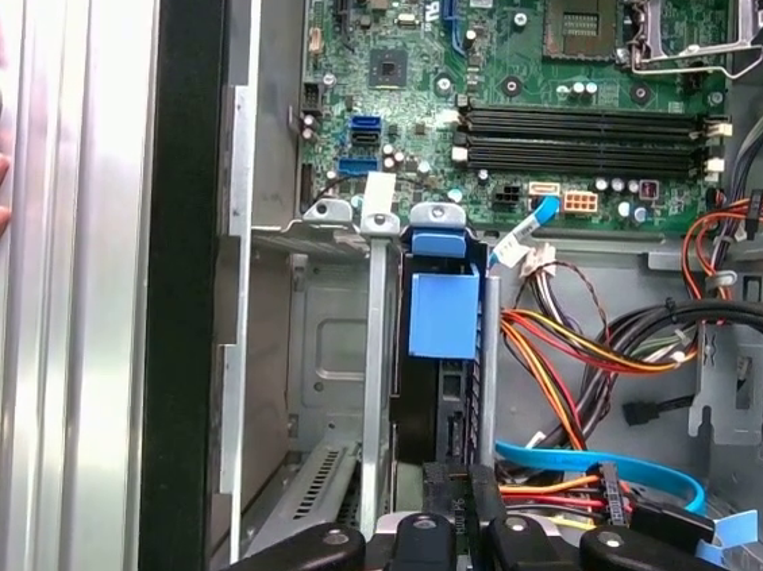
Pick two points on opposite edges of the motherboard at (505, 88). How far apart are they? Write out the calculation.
True size ≈ 24.3 cm
Opposite edges: (305, 84), (726, 93)
Size in pixels = √((726 - 305)² + (93 - 84)²) = 421 px
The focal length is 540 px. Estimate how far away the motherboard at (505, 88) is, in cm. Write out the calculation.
Depth = focal length · true size / size in pixels = 540 · 24.3 / 421 = 31.2 cm
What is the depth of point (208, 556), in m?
0.155
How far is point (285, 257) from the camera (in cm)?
30.0
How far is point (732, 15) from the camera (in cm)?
29.9
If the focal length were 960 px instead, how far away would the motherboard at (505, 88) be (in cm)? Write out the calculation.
Depth = focal length · true size / size in pixels = 960 · 24.3 / 421 = 55.4 cm
